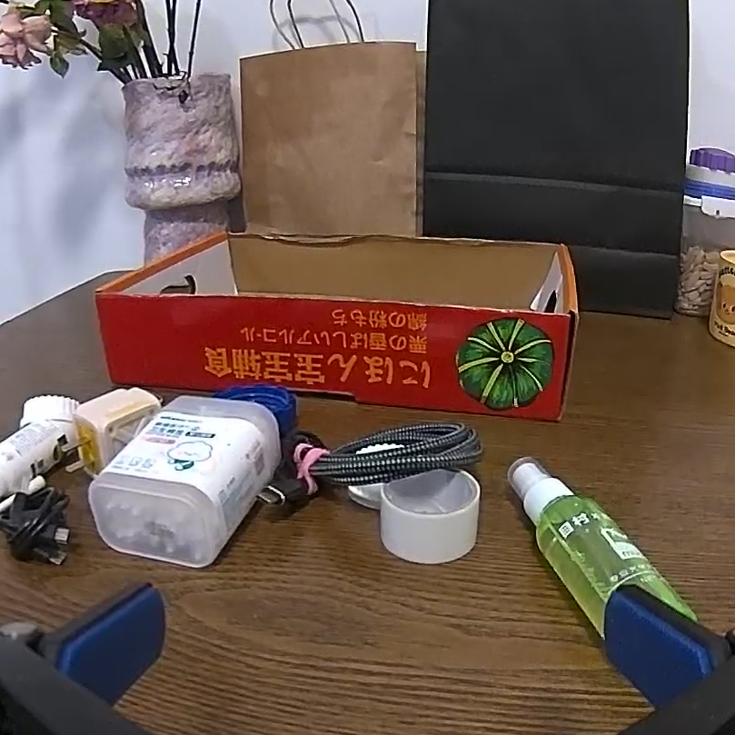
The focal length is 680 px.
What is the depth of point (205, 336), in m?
0.44
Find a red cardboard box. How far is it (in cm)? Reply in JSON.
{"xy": [382, 321], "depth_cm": 40.7}
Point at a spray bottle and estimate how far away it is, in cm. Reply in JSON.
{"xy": [594, 559], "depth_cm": 24.8}
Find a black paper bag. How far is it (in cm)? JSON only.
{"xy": [554, 87], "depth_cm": 56.2}
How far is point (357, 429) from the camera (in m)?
0.41
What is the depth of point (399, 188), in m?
0.68
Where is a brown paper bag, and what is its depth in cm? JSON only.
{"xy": [327, 115], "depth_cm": 66.3}
